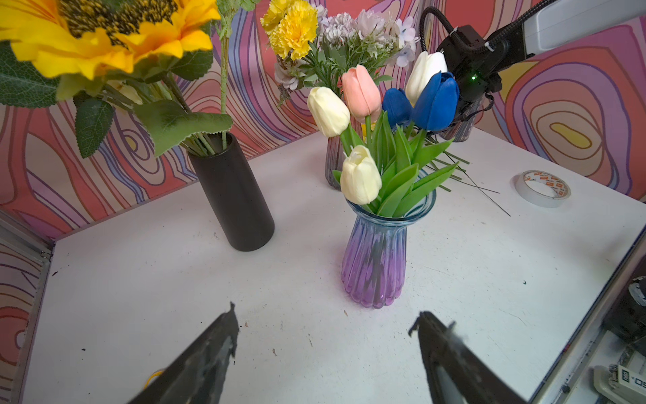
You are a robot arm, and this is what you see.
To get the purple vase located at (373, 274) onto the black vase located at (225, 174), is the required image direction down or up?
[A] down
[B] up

B

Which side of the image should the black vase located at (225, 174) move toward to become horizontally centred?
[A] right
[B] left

A

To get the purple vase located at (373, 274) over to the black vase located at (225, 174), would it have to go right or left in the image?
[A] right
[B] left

B

